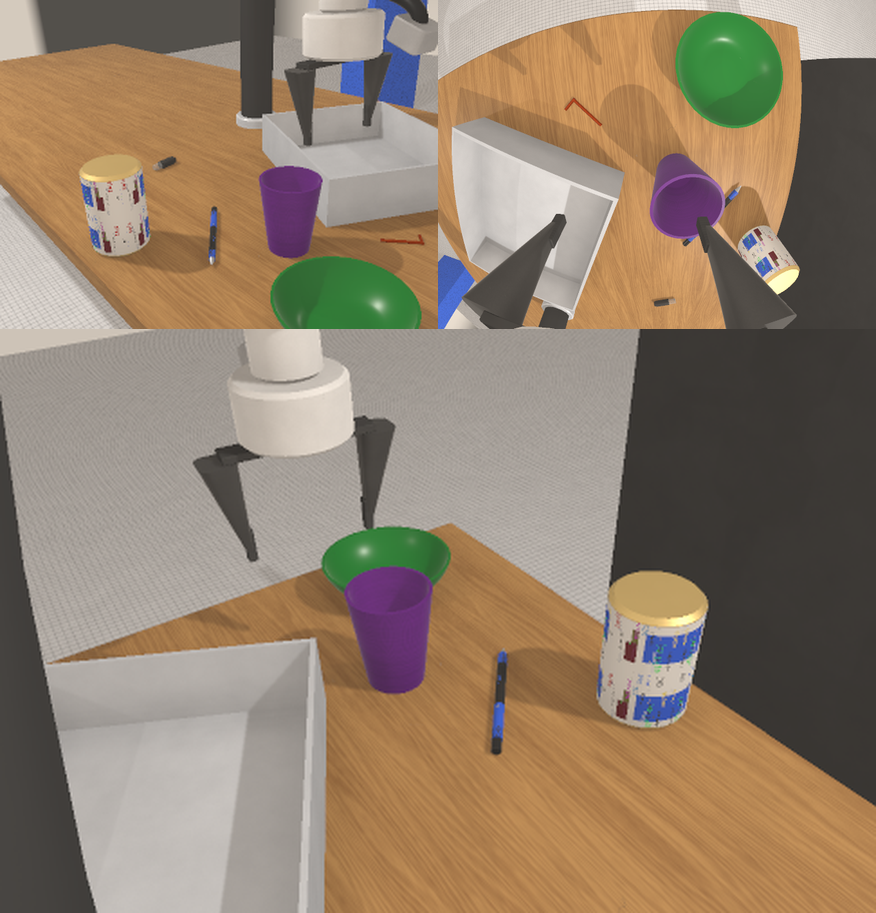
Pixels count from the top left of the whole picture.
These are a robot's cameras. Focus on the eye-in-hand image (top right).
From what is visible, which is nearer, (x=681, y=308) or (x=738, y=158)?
(x=738, y=158)

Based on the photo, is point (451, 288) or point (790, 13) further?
point (451, 288)

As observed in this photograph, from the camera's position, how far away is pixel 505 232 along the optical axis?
0.977 ft

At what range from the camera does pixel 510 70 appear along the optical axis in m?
0.21

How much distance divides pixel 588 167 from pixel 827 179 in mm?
662

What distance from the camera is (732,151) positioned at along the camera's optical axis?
268mm

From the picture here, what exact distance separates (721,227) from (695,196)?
0.11 m

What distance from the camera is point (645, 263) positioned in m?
0.34

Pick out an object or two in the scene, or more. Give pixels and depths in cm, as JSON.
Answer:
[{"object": "can", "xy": [769, 258], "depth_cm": 24.9}, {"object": "hex key", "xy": [583, 109], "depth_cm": 23.3}, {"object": "bin", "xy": [530, 202], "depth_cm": 27.6}, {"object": "plug", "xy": [664, 302], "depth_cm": 37.4}, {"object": "bowl", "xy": [729, 69], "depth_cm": 22.4}, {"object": "cup", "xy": [684, 197], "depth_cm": 25.5}]

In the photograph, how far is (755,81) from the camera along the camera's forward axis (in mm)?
225

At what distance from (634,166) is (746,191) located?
0.573 feet

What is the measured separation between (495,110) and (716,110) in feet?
1.01

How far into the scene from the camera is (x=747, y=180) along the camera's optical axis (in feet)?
0.94

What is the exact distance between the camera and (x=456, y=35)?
2.018ft

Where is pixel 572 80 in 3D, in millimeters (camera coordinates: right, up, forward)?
(-104, 105, 222)

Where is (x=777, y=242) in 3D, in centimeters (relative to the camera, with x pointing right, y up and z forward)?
(19.6, -12.4, 27.2)

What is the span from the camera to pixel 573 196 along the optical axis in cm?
27.5
